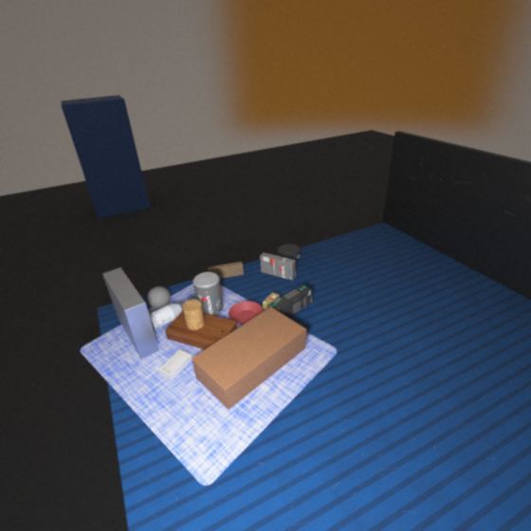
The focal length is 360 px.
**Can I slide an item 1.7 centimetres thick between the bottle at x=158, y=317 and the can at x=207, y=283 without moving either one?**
Yes.

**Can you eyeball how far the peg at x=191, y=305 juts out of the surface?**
6.4 centimetres.

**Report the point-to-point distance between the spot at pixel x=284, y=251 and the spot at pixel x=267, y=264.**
10.5 centimetres.

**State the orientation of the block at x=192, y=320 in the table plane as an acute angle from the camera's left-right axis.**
23°.

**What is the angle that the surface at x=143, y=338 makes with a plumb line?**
0°.

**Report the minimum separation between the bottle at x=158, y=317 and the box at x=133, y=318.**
1.1 centimetres.

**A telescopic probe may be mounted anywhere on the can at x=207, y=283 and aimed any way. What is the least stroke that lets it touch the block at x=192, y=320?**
1.9 centimetres.

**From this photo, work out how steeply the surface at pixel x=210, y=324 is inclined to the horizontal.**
1°.

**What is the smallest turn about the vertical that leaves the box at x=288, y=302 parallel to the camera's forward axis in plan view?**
52°.

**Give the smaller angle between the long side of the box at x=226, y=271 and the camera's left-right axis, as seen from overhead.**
14°.

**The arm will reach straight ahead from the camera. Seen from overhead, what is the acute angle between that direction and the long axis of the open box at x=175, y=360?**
33°.

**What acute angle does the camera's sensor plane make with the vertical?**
32°.

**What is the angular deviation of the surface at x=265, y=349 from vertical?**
90°.

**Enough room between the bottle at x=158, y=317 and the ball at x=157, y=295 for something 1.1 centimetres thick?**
Yes.

